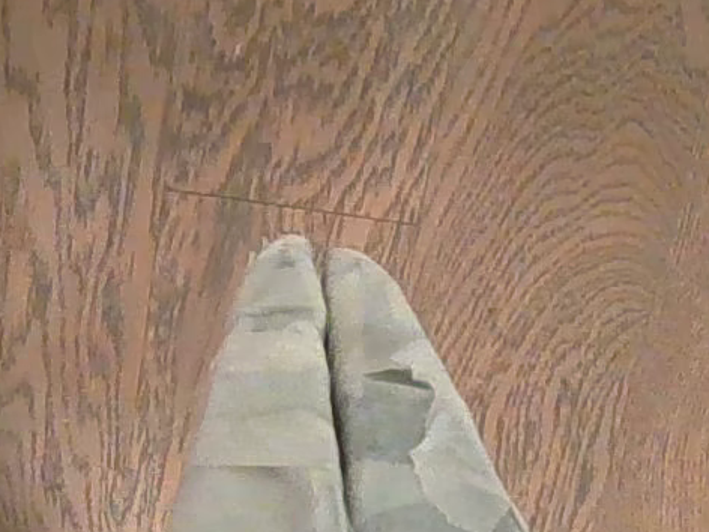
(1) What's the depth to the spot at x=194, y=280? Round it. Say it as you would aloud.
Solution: fifty-one centimetres
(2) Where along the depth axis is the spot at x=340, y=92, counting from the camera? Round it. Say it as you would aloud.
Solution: fifty centimetres
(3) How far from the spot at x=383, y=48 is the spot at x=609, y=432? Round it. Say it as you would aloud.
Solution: twenty-five centimetres
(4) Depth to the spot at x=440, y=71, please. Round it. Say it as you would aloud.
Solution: fifty centimetres
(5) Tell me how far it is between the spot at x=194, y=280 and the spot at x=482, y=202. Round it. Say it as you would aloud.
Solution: sixteen centimetres
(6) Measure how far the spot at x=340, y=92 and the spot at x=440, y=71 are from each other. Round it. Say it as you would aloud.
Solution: five centimetres
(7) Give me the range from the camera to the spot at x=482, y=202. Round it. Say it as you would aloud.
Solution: fifty-two centimetres
